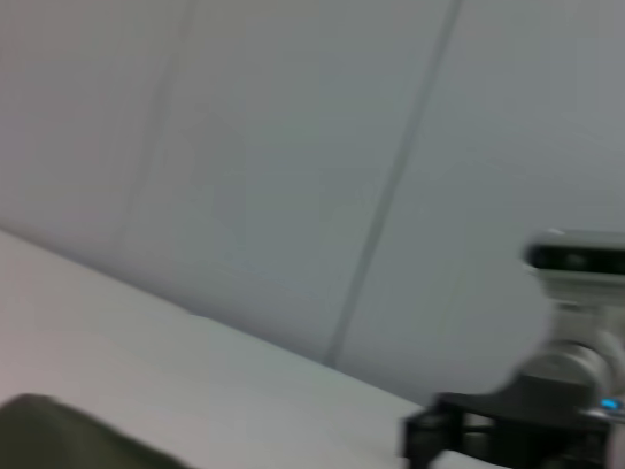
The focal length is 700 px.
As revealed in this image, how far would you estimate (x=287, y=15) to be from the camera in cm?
97.3

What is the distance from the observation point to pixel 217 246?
99.7 cm

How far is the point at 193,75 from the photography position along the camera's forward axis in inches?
40.08

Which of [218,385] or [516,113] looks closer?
[218,385]

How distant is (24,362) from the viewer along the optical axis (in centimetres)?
59.8

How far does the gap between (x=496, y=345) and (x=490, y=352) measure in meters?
0.012

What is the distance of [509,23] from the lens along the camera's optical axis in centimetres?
87.8

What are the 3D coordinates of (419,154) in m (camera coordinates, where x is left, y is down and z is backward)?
(-0.139, -0.103, -0.908)

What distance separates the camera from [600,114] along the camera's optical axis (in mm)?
842

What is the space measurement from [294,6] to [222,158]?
0.231 metres

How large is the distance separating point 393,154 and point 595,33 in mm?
277

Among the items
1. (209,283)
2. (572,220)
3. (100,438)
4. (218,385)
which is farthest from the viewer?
(209,283)

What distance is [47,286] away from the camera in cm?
87.2

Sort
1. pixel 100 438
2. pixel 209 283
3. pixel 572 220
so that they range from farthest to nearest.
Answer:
1. pixel 209 283
2. pixel 572 220
3. pixel 100 438

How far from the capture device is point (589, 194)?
84.3 centimetres

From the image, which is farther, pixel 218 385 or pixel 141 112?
pixel 141 112

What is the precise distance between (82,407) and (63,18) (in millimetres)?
745

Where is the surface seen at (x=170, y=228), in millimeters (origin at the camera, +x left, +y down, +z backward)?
(207, -9, -1022)

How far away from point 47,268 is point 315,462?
0.557 metres

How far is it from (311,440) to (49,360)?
243mm

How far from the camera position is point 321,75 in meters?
0.954

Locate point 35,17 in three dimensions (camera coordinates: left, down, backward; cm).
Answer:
(43.1, -33.7, -110.3)

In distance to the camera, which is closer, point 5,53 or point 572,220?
point 572,220
